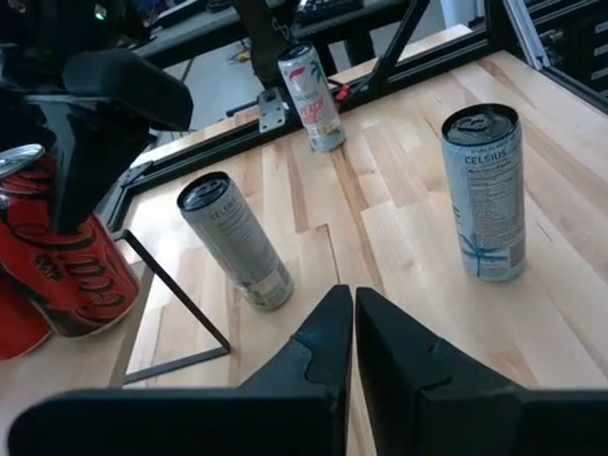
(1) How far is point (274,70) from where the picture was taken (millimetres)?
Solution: About 667 millimeters.
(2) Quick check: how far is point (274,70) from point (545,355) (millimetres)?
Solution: About 554 millimeters.
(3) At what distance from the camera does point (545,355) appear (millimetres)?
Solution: About 313 millimeters.
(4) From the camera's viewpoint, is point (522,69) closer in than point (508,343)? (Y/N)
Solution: N.
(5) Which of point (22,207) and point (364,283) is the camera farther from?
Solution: Point (364,283).
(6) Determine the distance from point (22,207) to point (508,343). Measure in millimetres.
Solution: About 359 millimeters.
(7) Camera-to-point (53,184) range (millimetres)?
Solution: About 242 millimeters.
